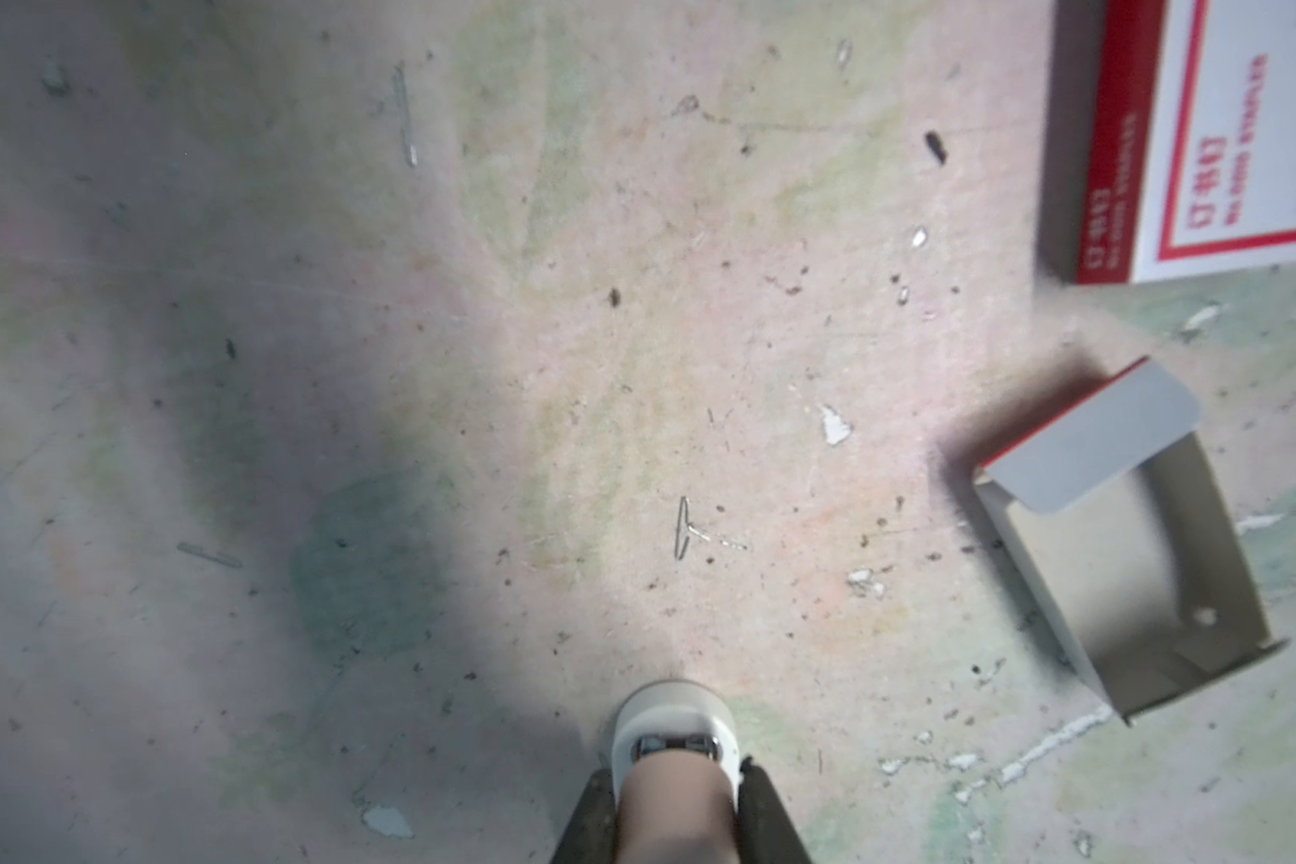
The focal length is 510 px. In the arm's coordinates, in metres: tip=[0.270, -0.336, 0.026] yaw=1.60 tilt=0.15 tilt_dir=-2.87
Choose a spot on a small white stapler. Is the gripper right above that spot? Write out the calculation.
Small white stapler: pixel (675, 714)
Spot straight below the gripper: (670, 790)
Offset right in the image: about 0.001 m
Offset up in the image: about 0.002 m
Image right, in the arm's axes = (cos(yaw), sin(yaw)) = (cos(1.60), sin(1.60)) = (-0.029, 1.000)
Image up, in the arm's axes = (-sin(yaw), cos(yaw)) = (-1.000, -0.029)
Move = offset right * image right + offset up * image up = 0.001 * (-0.029, 1.000) + 0.002 * (-1.000, -0.029) = (-0.002, 0.001) m
Target = tip + move = (0.270, -0.336) + (-0.002, 0.001) = (0.268, -0.335) m
Distance to move = sqrt((-0.002)^2 + 0.001^2) = 0.002 m
Lined up (within 0.02 m)? 0.002 < 0.02, so yes
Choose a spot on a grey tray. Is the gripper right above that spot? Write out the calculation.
Grey tray: pixel (1114, 540)
Spot straight below the gripper: (670, 790)
Offset right in the image: about 0.086 m
Offset up in the image: about 0.038 m
Image right, in the arm's axes = (cos(yaw), sin(yaw)) = (cos(1.60), sin(1.60)) = (-0.029, 1.000)
Image up, in the arm's axes = (-sin(yaw), cos(yaw)) = (-1.000, -0.029)
Move = offset right * image right + offset up * image up = 0.086 * (-0.029, 1.000) + 0.038 * (-1.000, -0.029) = (-0.040, 0.085) m
Target = tip + move = (0.270, -0.336) + (-0.040, 0.085) = (0.230, -0.251) m
Distance to move = sqrt((-0.040)^2 + 0.085^2) = 0.094 m
Lined up (within 0.02 m)? 0.094 >= 0.02, so no
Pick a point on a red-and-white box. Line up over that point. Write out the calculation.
Red-and-white box: pixel (1232, 126)
Spot straight below the gripper: (670, 790)
Offset right in the image: about 0.074 m
Offset up in the image: about 0.099 m
Image right, in the arm's axes = (cos(yaw), sin(yaw)) = (cos(1.60), sin(1.60)) = (-0.029, 1.000)
Image up, in the arm's axes = (-sin(yaw), cos(yaw)) = (-1.000, -0.029)
Move = offset right * image right + offset up * image up = 0.074 * (-0.029, 1.000) + 0.099 * (-1.000, -0.029) = (-0.101, 0.071) m
Target = tip + move = (0.270, -0.336) + (-0.101, 0.071) = (0.169, -0.265) m
Distance to move = sqrt((-0.101)^2 + 0.071^2) = 0.123 m
Lined up already (within 0.02 m)? 0.123 >= 0.02, so no
